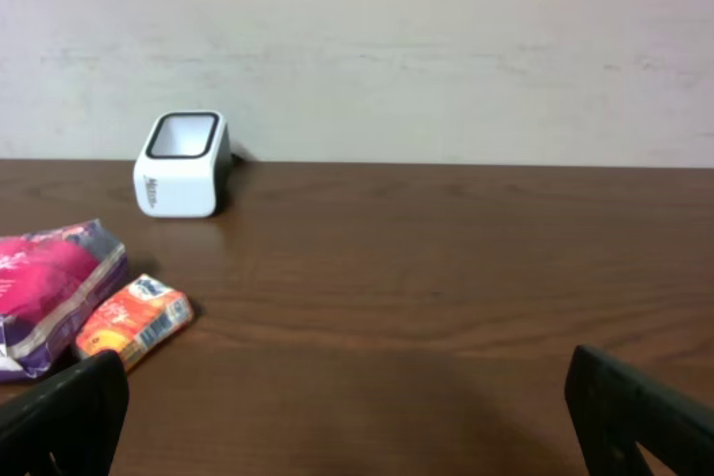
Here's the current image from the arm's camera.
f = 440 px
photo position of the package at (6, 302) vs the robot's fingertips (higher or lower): higher
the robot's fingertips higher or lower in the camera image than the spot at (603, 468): higher
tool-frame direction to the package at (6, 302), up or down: down
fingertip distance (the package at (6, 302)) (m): 0.26
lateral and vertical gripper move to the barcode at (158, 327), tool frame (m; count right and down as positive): [-0.13, 0.13]
